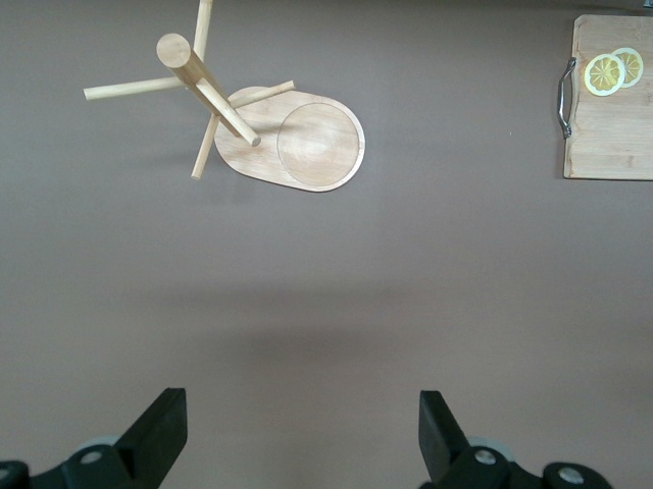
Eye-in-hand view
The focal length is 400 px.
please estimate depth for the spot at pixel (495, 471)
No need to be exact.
10 centimeters

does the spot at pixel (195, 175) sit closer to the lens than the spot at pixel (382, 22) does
yes

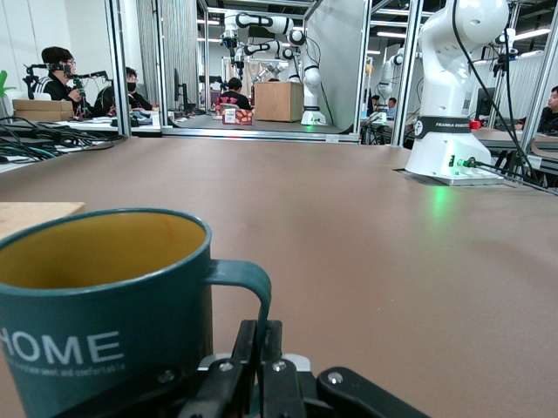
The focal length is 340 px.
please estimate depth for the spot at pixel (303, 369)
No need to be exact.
13 centimeters

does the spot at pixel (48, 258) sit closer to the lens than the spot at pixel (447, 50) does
yes

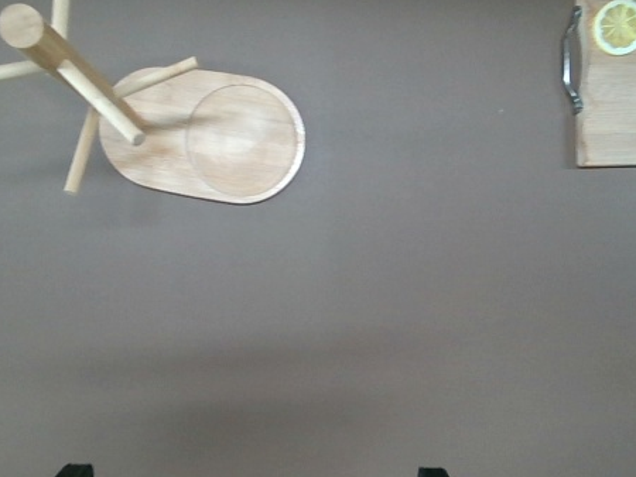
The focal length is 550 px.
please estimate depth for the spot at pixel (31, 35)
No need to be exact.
31 centimeters

